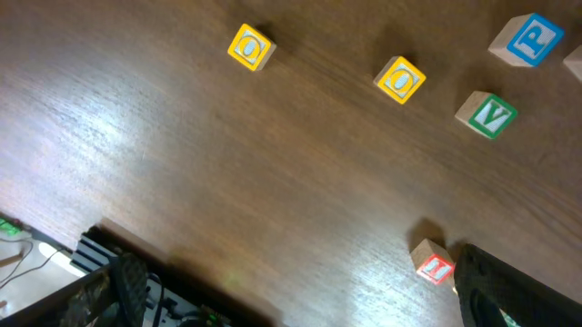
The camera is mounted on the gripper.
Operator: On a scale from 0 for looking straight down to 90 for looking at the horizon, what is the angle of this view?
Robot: 20 degrees
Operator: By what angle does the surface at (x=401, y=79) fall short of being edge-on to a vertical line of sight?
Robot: 89 degrees
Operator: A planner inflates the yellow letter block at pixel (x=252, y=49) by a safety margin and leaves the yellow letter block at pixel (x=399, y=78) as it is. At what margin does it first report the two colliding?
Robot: 0.093 meters
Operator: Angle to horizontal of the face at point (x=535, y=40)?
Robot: 0 degrees
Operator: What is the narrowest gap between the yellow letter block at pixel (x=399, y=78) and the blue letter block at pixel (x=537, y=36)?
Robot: 0.065 meters
